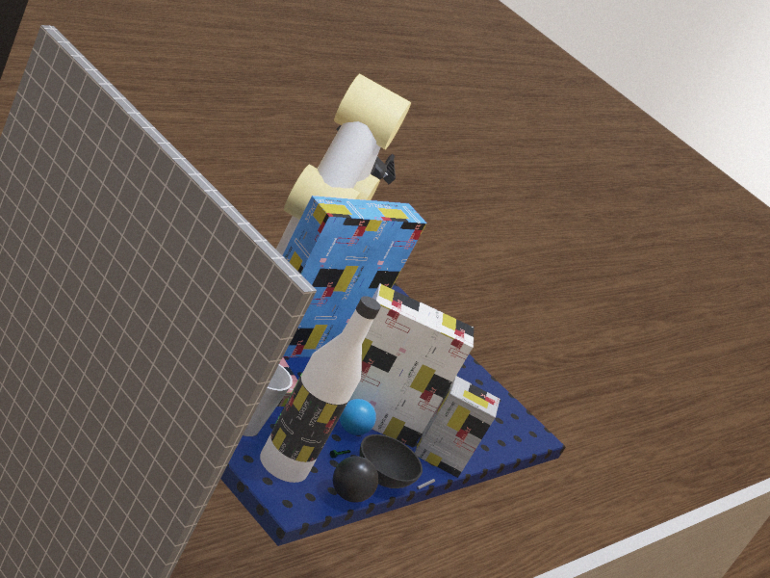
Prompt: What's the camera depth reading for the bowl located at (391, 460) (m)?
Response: about 2.14 m

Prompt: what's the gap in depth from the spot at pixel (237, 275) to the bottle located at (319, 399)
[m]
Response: about 0.34 m

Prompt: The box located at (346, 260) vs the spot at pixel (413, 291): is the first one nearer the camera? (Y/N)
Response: Y

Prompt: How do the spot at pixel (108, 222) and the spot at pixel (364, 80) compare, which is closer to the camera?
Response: the spot at pixel (108, 222)

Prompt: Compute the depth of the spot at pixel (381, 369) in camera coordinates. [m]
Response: about 2.15 m

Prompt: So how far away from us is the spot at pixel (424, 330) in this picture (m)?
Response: about 2.11 m

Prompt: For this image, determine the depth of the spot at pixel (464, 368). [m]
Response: about 2.50 m

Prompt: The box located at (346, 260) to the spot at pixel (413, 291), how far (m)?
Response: about 1.98 m

